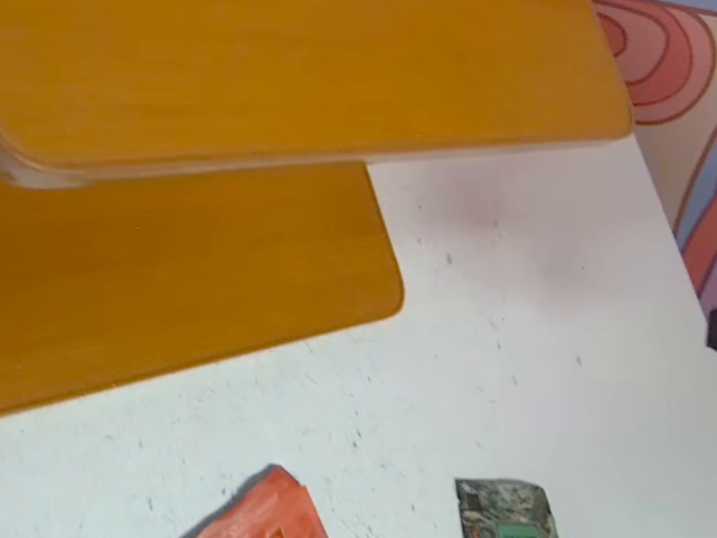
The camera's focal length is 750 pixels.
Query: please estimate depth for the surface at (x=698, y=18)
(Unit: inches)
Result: About 31.0 in.
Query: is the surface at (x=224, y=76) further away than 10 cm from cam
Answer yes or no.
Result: Yes.
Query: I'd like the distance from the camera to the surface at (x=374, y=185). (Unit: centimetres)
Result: About 46.1 cm.
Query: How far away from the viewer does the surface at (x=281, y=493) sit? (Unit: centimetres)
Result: About 34.1 cm.
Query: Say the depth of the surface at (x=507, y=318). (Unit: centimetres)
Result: About 52.0 cm.
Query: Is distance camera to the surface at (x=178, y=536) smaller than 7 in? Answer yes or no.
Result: No.
